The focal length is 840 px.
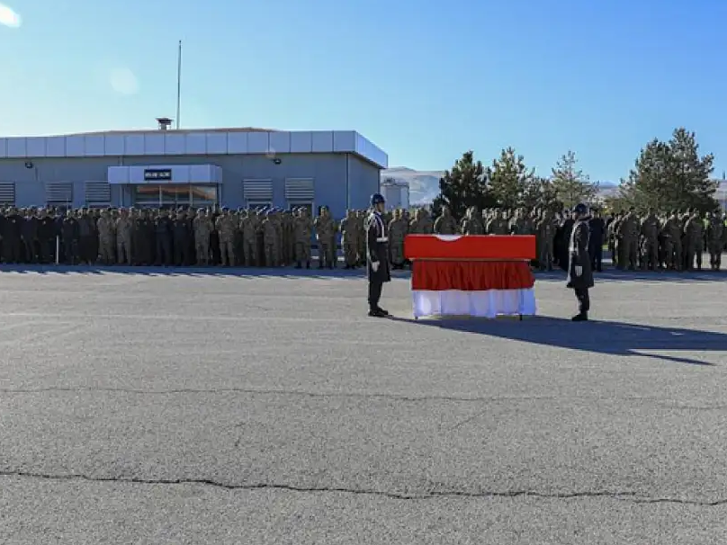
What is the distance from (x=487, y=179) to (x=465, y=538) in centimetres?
4640

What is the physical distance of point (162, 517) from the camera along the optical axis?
171 inches

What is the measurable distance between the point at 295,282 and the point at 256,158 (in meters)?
22.0

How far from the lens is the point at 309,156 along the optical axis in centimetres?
3943

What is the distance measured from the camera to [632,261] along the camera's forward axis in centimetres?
2286

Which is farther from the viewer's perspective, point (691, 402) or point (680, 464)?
point (691, 402)

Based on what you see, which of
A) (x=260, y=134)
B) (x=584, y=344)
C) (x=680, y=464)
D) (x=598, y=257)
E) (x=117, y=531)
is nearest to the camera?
(x=117, y=531)

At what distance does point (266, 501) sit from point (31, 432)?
229 cm

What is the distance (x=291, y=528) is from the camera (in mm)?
4177

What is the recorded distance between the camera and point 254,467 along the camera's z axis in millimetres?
5113

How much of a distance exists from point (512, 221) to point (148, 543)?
64.8 feet

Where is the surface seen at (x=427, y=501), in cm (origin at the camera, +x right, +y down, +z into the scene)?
(35, 124, 452)

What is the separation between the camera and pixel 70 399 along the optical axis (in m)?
6.96

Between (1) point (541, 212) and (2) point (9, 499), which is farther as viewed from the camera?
(1) point (541, 212)

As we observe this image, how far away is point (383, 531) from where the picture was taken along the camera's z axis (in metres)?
4.12

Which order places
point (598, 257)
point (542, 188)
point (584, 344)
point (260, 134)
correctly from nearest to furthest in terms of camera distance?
point (584, 344), point (598, 257), point (260, 134), point (542, 188)

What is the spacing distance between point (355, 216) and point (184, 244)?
5029 millimetres

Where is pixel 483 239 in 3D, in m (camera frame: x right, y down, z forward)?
(1.77, -0.48, 12.22)

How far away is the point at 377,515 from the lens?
14.2 ft

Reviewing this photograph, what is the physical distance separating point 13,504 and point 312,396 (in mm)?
2838

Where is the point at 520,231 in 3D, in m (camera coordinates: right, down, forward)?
(4.24, -1.11, 22.39)

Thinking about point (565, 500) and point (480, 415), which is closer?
point (565, 500)

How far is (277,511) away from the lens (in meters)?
4.40
